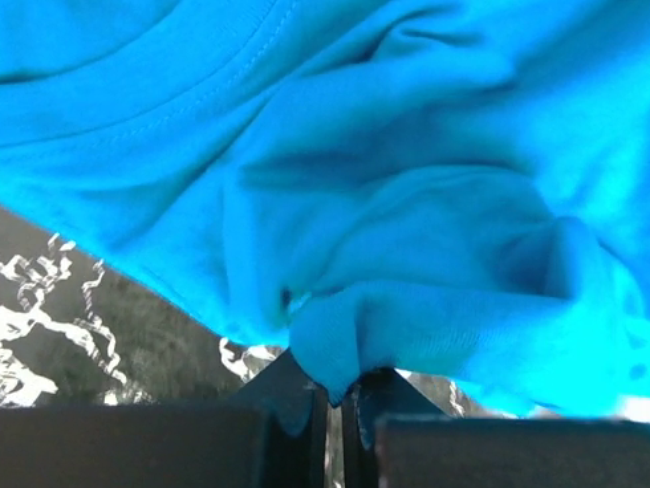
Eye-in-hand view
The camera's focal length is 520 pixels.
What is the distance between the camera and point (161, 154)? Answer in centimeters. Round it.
14 centimeters.

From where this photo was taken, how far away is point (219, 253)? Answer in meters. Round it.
0.16 meters.

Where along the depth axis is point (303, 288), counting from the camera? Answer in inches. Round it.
6 inches.

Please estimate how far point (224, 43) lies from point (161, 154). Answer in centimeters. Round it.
3 centimeters.

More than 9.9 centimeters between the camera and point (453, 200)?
Yes.

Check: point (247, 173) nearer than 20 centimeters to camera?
Yes.

